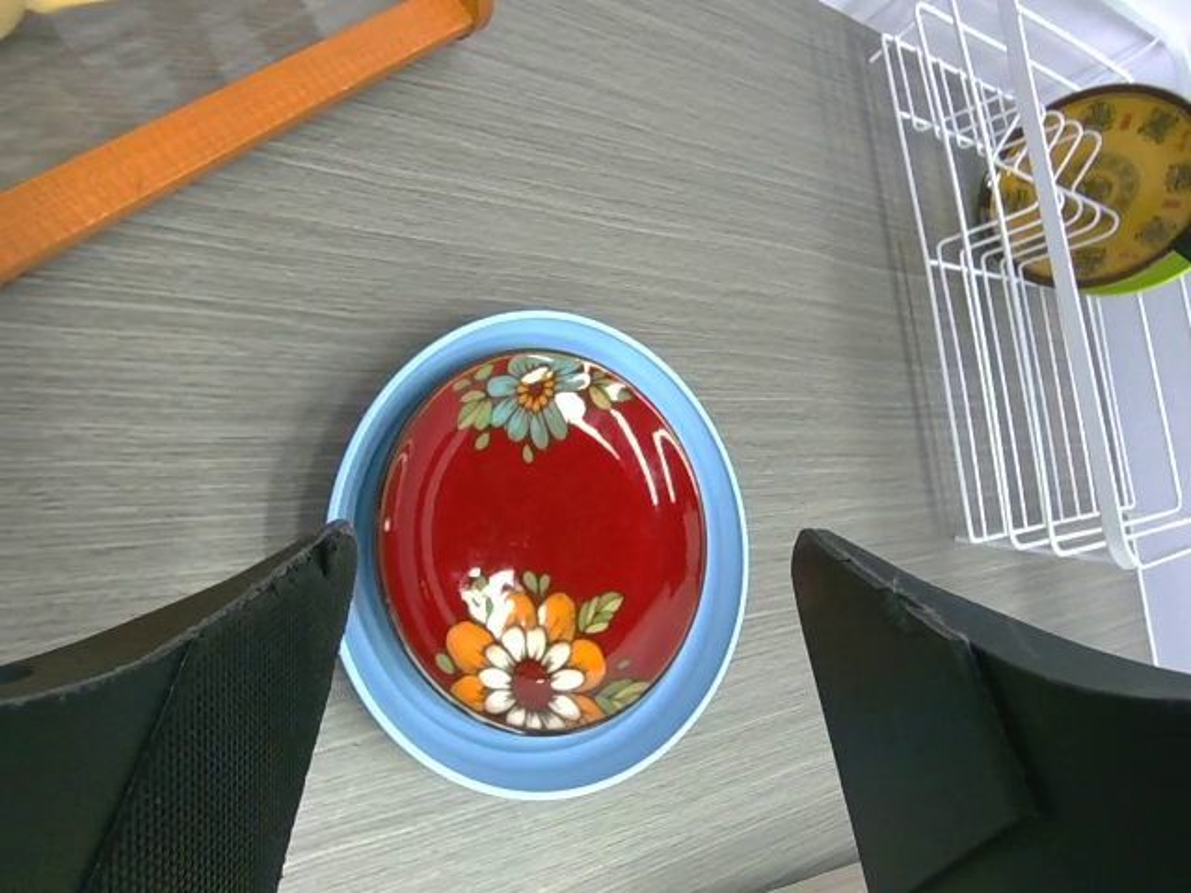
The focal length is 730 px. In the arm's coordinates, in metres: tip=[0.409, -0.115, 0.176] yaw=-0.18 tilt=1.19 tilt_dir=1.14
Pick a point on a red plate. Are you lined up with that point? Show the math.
Red plate: pixel (544, 549)
Spot straight below the gripper: (380, 579)
Offset right in the picture ≈ 0.071 m
Offset up in the picture ≈ 0.016 m
Picture right, in the arm's axes = (cos(yaw), sin(yaw)) = (cos(-0.18), sin(-0.18)) = (0.984, -0.179)
Picture up, in the arm's axes = (-sin(yaw), cos(yaw)) = (0.179, 0.984)
Move = offset right × picture right + offset up × picture up = 0.071 × (0.984, -0.179) + 0.016 × (0.179, 0.984) = (0.073, 0.003) m
Goal = tip + move = (0.409, -0.115) + (0.073, 0.003) = (0.482, -0.112) m
Length of the move = √(0.073² + 0.003²) = 0.073 m
Lined up (within 0.02 m)? 0.073 ≥ 0.02, so no
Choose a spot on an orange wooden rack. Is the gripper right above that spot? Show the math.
Orange wooden rack: pixel (77, 199)
Spot straight below the gripper: (380, 579)
Offset right in the picture ≈ -0.105 m
Offset up in the picture ≈ 0.113 m
Picture right, in the arm's axes = (cos(yaw), sin(yaw)) = (cos(-0.18), sin(-0.18)) = (0.984, -0.179)
Picture up, in the arm's axes = (-sin(yaw), cos(yaw)) = (0.179, 0.984)
Move = offset right × picture right + offset up × picture up = -0.105 × (0.984, -0.179) + 0.113 × (0.179, 0.984) = (-0.083, 0.130) m
Goal = tip + move = (0.409, -0.115) + (-0.083, 0.130) = (0.326, 0.015) m
Length of the move = √((-0.083)² + 0.130²) = 0.154 m
Lined up (within 0.02 m)? 0.154 ≥ 0.02, so no
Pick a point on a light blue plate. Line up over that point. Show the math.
Light blue plate: pixel (527, 767)
Spot straight below the gripper: (380, 579)
Offset right in the picture ≈ 0.064 m
Offset up in the picture ≈ -0.070 m
Picture right, in the arm's axes = (cos(yaw), sin(yaw)) = (cos(-0.18), sin(-0.18)) = (0.984, -0.179)
Picture up, in the arm's axes = (-sin(yaw), cos(yaw)) = (0.179, 0.984)
Move = offset right × picture right + offset up × picture up = 0.064 × (0.984, -0.179) + (-0.070) × (0.179, 0.984) = (0.050, -0.080) m
Goal = tip + move = (0.409, -0.115) + (0.050, -0.080) = (0.459, -0.195) m
Length of the move = √(0.050² + (-0.080)²) = 0.094 m
Already lined up (within 0.02 m)? 0.094 ≥ 0.02, so no
